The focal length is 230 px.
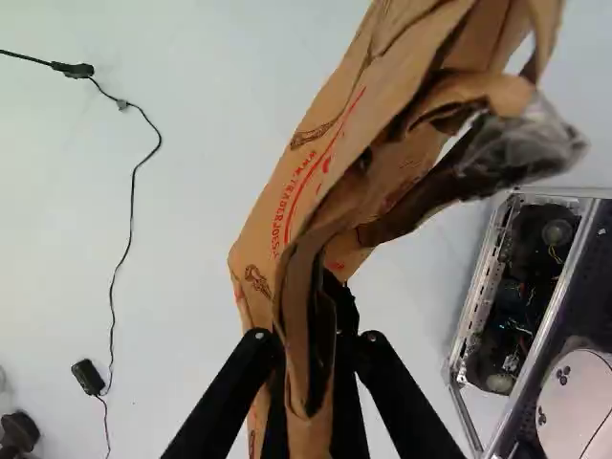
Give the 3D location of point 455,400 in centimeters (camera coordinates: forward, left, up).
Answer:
(55.5, -35.1, -40.0)

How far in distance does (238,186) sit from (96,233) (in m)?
0.70

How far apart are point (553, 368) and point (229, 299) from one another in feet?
2.75

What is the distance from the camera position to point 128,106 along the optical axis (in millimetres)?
778

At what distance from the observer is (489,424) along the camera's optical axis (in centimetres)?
68.9

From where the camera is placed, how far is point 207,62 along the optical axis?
2.236 ft

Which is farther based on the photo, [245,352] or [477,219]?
[477,219]

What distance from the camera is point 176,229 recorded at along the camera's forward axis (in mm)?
830

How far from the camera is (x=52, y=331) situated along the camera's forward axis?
3.793 feet

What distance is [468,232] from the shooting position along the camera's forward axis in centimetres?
61.0

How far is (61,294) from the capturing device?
1070 millimetres

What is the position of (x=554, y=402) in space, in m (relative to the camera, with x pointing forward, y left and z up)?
(0.279, -0.311, -0.212)

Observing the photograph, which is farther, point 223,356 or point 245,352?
point 223,356

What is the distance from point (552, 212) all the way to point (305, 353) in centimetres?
59.9

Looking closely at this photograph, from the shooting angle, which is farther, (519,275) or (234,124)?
(234,124)

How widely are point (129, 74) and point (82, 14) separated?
1.011 ft

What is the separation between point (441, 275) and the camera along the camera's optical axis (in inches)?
25.51

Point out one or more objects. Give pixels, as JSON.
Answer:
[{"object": "brown paper grocery bag", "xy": [306, 191]}, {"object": "thin black cable", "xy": [132, 205]}]
